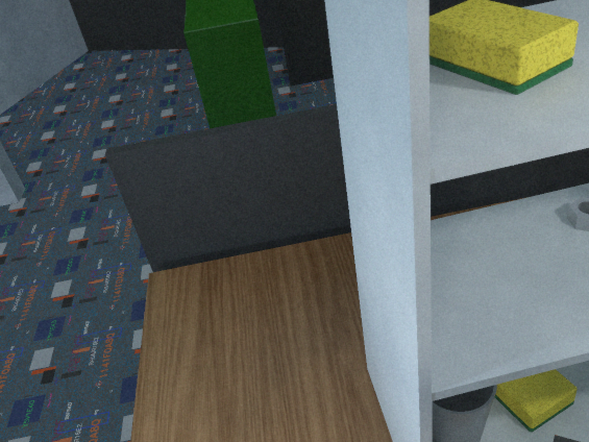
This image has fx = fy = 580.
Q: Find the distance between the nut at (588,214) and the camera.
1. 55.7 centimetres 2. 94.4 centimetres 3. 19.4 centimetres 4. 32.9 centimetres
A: 1
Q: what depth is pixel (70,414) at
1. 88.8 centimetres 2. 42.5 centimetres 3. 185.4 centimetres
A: 3
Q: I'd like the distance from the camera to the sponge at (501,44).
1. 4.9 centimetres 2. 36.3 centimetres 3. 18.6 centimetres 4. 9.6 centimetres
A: 2
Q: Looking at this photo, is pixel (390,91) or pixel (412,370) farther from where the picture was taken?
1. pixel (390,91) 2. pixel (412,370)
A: 2
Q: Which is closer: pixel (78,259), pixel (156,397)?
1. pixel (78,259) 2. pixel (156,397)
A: 2
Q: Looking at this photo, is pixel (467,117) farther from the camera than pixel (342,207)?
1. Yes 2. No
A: 2
